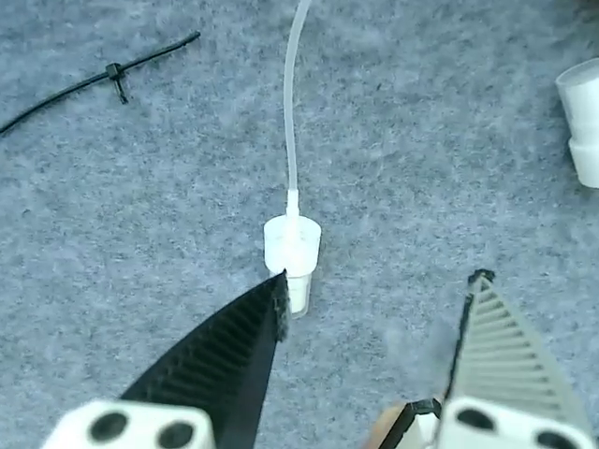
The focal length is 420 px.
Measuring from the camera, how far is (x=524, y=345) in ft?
0.304

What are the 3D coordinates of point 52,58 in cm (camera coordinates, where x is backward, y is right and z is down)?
(-15.1, -8.8, -5.9)

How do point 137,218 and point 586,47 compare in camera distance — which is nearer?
point 586,47

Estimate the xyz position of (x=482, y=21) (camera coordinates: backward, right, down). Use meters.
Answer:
(-0.143, 0.062, -0.068)

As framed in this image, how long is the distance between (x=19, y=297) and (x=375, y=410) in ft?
0.624

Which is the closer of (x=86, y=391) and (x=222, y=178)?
(x=222, y=178)

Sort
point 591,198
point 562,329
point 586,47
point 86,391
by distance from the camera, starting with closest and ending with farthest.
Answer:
1. point 586,47
2. point 591,198
3. point 562,329
4. point 86,391

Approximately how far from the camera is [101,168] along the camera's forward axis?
171 millimetres

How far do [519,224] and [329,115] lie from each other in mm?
92

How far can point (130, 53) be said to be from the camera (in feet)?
0.492

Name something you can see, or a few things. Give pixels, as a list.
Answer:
- black cable tie [104, 76]

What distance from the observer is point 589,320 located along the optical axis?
0.200m

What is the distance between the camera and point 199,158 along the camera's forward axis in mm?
168

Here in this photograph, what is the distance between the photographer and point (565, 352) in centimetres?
21.0

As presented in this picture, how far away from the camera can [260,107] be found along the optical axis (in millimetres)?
157

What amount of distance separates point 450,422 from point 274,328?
2.31 inches

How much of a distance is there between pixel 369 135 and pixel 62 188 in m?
0.127

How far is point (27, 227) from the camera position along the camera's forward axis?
184 millimetres
